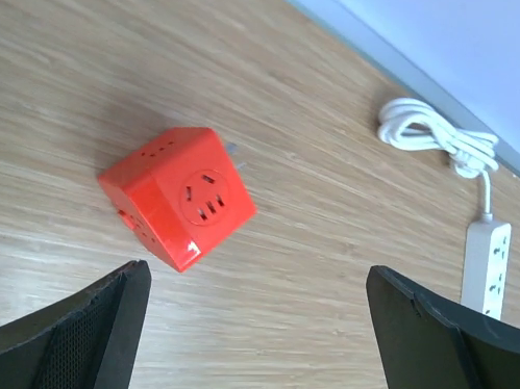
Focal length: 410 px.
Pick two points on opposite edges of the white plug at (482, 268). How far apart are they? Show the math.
Physical size ≈ 5.4 cm
Edge pixels: (464, 266), (505, 271)
Size in the image = sqrt((505 - 464)^2 + (271 - 266)^2) = 41 px
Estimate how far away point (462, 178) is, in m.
0.475
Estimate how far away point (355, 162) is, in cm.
36.9
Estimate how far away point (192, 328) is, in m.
0.303
